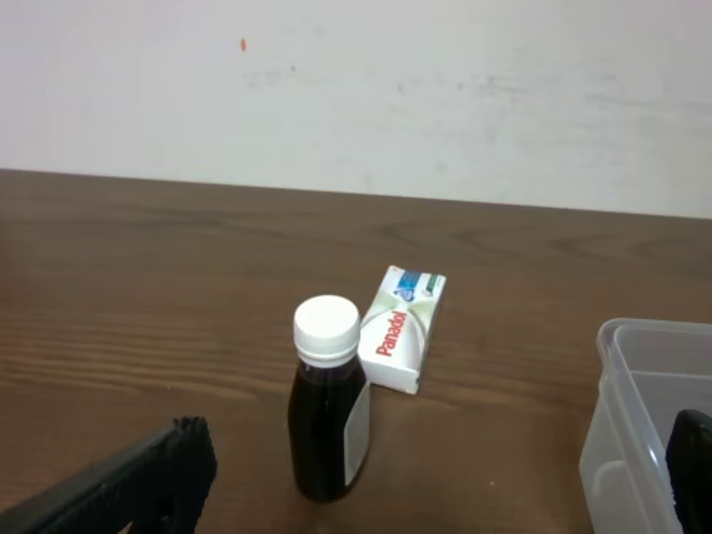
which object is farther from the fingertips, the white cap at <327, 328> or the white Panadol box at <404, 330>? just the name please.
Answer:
white Panadol box
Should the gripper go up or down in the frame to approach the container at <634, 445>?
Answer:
down
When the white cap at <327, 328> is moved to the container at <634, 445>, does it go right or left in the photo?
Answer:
right
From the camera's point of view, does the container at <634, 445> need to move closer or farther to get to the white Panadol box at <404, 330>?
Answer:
farther
